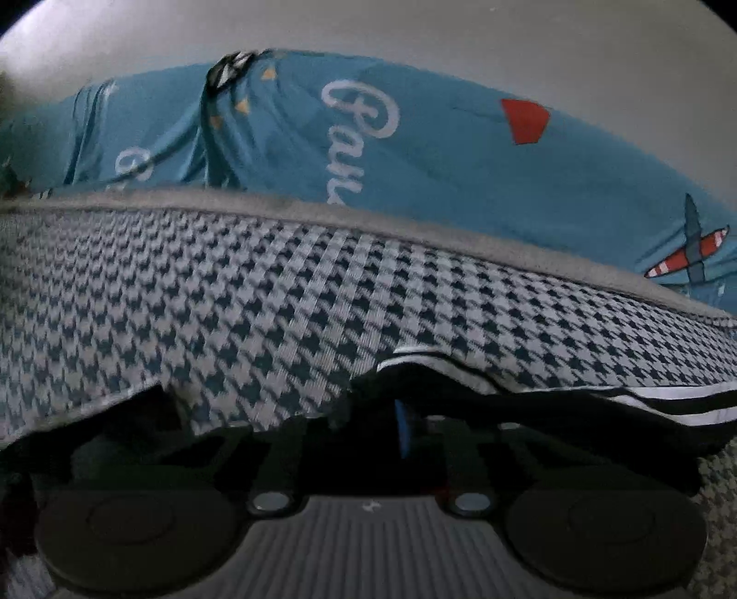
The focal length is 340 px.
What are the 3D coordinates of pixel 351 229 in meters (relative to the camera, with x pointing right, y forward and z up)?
(-0.018, 0.315, 0.086)

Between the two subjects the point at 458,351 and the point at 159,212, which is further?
the point at 159,212

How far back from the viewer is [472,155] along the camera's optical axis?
0.984ft

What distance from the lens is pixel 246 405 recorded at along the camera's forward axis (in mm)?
181

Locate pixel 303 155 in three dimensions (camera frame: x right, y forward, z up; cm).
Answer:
(-6.7, 31.2, 16.5)

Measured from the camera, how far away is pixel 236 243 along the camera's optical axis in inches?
11.12

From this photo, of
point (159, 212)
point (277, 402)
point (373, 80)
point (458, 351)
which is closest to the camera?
point (277, 402)

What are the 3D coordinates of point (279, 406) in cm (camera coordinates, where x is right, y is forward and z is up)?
(-5.0, 18.3, -4.6)

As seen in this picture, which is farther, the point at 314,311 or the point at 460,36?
the point at 460,36

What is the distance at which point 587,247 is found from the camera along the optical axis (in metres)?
0.32

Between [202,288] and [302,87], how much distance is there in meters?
0.22

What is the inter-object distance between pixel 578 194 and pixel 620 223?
0.220ft

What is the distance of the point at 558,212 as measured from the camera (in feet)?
1.02

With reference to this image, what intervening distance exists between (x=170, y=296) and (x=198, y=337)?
52 mm

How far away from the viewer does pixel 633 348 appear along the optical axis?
247 mm

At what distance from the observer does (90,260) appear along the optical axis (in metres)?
0.25

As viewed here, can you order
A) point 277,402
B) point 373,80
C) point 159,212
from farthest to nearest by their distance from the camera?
point 159,212
point 373,80
point 277,402

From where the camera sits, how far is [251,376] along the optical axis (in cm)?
19.4

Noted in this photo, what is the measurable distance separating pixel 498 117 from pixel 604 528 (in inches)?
13.64

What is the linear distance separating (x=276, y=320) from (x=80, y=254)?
24.1 cm

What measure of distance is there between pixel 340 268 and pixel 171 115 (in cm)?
28.3

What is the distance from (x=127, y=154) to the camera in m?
0.32

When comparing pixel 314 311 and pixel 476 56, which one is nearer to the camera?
pixel 314 311
